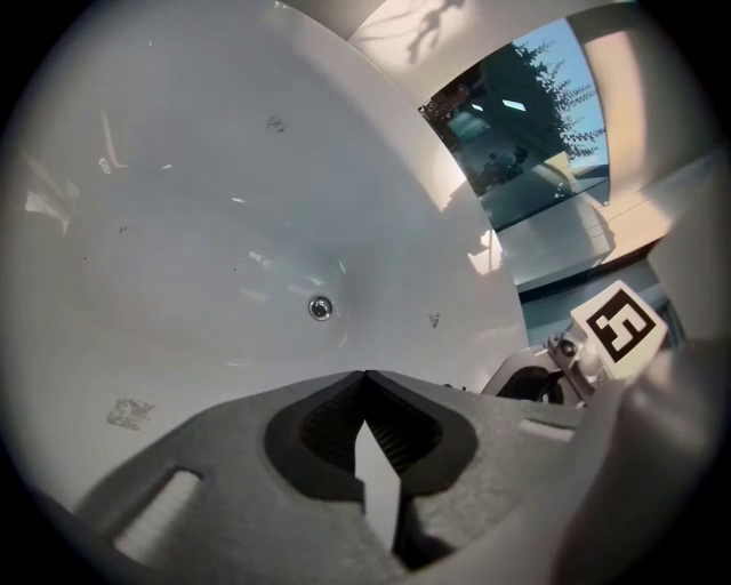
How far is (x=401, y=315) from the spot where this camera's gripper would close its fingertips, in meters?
0.347

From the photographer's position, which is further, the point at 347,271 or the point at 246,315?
the point at 347,271

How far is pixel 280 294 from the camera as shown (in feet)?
1.342

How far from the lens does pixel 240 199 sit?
355 millimetres

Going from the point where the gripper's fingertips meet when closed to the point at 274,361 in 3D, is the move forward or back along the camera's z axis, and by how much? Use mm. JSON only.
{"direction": "forward", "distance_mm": 245}

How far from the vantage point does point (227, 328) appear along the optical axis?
1.014 ft

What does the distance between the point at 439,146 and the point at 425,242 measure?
230 mm

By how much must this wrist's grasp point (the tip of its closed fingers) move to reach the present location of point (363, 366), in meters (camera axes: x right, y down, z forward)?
(-0.017, 0.155, 0.338)

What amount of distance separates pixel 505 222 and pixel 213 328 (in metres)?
1.288

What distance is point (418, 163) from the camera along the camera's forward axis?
12.91 inches

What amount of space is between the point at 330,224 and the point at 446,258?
1.043ft

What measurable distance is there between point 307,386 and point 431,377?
1.351ft

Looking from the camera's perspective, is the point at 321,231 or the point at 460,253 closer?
the point at 460,253

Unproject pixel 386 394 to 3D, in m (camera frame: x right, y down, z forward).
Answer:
(0.011, 0.057, 0.084)

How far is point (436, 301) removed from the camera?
0.413m

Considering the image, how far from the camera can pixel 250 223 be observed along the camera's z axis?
1.263 feet

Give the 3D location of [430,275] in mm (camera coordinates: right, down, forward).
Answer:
(162, -36, 426)

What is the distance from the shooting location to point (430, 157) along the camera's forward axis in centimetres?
31.4

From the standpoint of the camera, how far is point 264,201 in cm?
37.7

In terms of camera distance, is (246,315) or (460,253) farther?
(460,253)

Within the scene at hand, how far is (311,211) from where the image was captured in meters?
0.418

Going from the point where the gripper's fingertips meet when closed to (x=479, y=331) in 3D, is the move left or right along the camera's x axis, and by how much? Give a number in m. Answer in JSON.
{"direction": "right", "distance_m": 0.266}

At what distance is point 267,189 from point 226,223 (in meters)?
0.136

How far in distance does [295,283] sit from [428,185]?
0.419 meters

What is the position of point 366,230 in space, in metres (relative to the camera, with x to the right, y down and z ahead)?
(-0.003, -0.164, 0.456)
